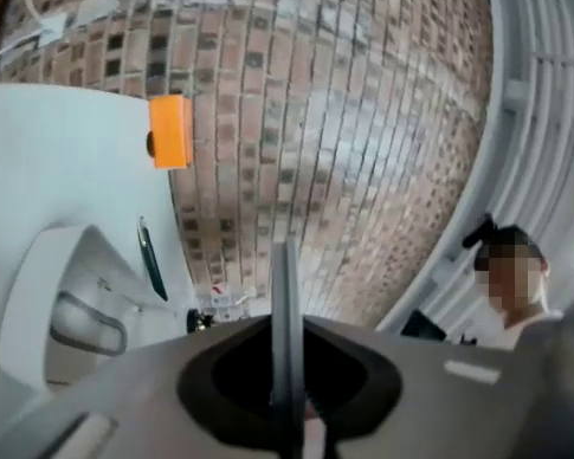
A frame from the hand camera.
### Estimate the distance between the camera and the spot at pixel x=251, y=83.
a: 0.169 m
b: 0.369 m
b

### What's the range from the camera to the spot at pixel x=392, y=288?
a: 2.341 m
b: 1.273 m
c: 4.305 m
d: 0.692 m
b

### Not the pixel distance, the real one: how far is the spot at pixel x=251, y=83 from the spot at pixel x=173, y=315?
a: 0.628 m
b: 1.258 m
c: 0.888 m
a

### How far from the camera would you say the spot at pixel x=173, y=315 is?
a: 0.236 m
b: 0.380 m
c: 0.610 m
b

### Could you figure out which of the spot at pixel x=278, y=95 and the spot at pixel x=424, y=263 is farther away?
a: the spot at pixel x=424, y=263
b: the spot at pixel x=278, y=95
a

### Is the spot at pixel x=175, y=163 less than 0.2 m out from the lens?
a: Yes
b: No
b

